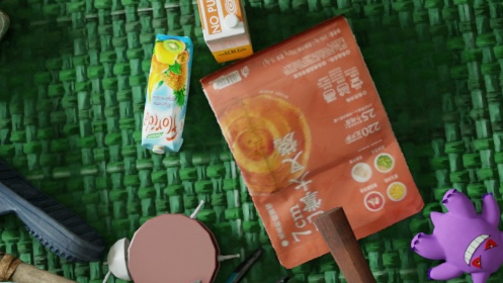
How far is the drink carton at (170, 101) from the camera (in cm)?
100.4
